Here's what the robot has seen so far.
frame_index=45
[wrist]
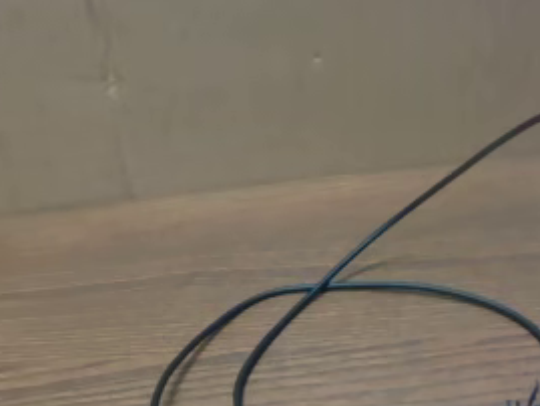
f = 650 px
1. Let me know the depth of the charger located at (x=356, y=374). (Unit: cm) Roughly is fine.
38
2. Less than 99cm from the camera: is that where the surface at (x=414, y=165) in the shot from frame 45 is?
yes
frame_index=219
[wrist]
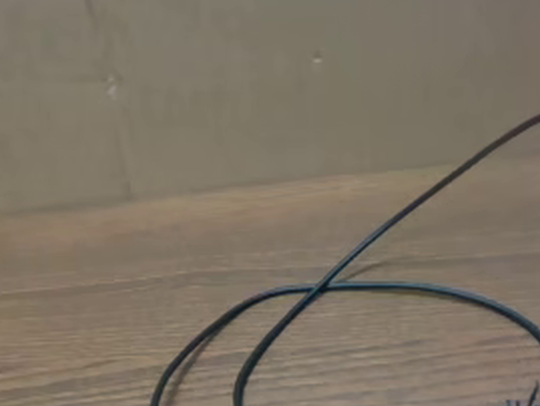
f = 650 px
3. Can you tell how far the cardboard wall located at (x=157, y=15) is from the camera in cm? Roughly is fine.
58
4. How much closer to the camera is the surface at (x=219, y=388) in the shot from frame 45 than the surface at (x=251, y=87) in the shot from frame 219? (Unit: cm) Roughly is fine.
22
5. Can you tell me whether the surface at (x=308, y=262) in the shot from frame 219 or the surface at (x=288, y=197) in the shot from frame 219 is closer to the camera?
surface at (x=308, y=262) in the shot from frame 219
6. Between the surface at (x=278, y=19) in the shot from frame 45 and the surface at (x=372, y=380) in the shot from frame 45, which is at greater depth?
surface at (x=278, y=19) in the shot from frame 45
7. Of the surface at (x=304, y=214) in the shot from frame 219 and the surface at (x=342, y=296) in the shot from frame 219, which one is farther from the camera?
surface at (x=304, y=214) in the shot from frame 219
